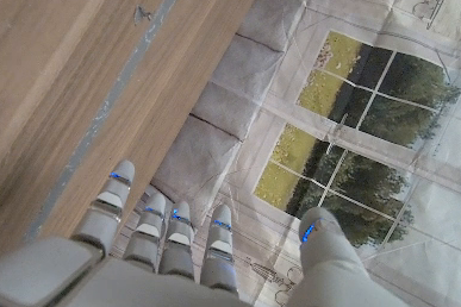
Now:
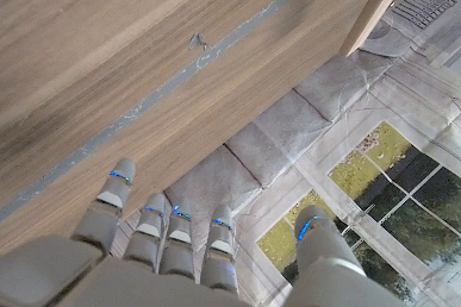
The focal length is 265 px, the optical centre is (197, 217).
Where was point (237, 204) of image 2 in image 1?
[223, 166]
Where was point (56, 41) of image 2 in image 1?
[13, 60]
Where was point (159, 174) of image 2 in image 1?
[141, 167]
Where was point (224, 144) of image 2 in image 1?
[190, 114]
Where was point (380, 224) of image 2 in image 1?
[358, 129]
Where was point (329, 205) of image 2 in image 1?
[307, 131]
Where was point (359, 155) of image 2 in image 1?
[318, 73]
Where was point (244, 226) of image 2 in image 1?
[237, 184]
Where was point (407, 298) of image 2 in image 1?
[403, 184]
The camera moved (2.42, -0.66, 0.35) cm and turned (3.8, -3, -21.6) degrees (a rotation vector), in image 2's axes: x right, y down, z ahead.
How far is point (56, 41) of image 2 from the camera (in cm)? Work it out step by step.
In image 1: (13, 60)
Lens distortion: small, but non-square pixels can throw off triangulation
Estimated depth ~ 16.3 cm
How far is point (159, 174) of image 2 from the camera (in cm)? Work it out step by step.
In image 1: (141, 167)
Lens distortion: small
With the camera's turn undone = (141, 167) rotated by (-3.8, 3, 21.6) degrees = (174, 171)
Shift in x = 174 - 159 = 15 px
Pixels from centre = 174 - 197 = -23 px
Depth = (focal length * move right - pixels from centre * move ahead) / shift = (265 * 2.42 - (-23) * 0.35) / 15 = (641.3 - (-8.05)) / 15 = 649.35 / 15 = 43.3 cm
